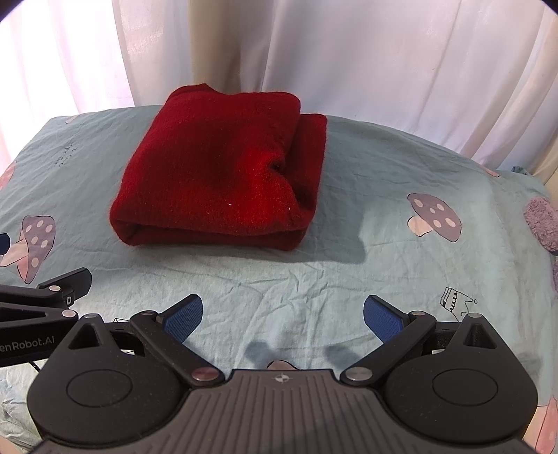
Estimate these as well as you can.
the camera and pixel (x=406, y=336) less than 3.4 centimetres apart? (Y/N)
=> N
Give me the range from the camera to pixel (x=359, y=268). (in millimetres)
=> Approximately 235 millimetres.
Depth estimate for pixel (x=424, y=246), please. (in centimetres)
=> The depth is 26.2 centimetres.
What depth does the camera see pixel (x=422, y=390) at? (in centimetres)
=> The depth is 4.6 centimetres.
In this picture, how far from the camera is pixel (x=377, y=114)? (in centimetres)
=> Its depth is about 47.7 centimetres.
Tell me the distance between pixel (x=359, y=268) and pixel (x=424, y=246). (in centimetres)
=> approx 9.4 centimetres
